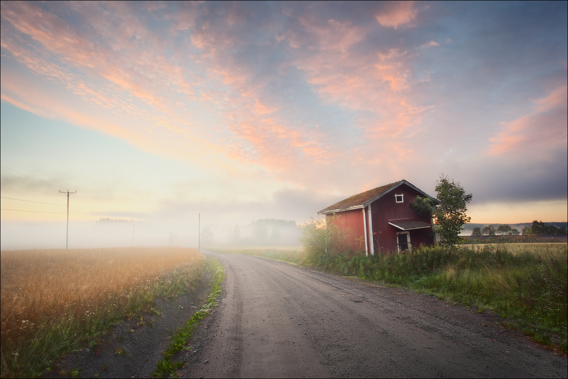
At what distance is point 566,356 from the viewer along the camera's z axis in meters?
4.38

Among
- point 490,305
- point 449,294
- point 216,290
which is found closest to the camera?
point 490,305

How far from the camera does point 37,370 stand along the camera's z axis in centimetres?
385

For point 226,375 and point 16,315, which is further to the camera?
point 16,315

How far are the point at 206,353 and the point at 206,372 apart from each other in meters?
0.83

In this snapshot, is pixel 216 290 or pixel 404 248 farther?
pixel 404 248

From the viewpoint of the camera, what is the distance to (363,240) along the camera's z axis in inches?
663

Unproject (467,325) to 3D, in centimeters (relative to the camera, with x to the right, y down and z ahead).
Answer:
(490, 365, 585)

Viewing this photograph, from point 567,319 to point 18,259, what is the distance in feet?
121

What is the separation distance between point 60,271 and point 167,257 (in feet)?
31.9

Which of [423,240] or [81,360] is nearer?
[81,360]

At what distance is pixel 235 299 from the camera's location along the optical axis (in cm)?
902

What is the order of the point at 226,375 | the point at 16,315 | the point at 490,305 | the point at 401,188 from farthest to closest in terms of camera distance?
the point at 401,188
the point at 490,305
the point at 16,315
the point at 226,375

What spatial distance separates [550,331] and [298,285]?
8255mm

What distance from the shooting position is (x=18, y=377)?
3.59 metres

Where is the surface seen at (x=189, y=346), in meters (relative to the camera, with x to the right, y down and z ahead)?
(-2.31, 3.81, 5.32)

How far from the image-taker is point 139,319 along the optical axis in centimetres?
634

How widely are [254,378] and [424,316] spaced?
17.9 feet

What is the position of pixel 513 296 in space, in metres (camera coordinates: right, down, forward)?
(7.18, 3.34, 6.82)

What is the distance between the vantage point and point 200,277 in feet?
45.6

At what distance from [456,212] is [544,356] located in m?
12.8

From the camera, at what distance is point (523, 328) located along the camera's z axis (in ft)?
17.9

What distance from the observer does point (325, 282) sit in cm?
1189
